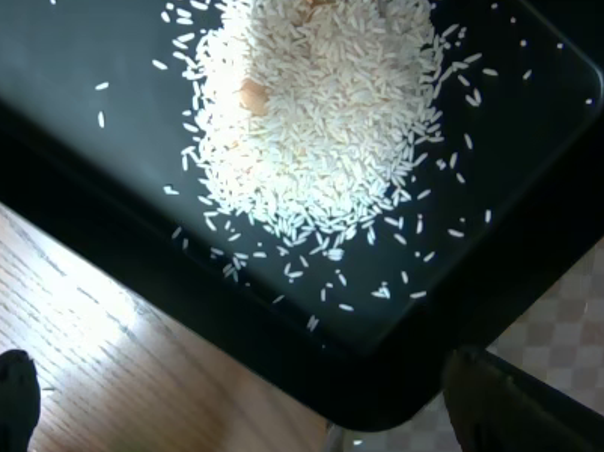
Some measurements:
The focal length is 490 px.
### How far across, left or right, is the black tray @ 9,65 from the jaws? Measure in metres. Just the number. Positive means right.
-0.094

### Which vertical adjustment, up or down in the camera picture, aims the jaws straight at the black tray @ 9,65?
up

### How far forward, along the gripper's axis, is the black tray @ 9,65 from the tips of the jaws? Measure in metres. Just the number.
0.135

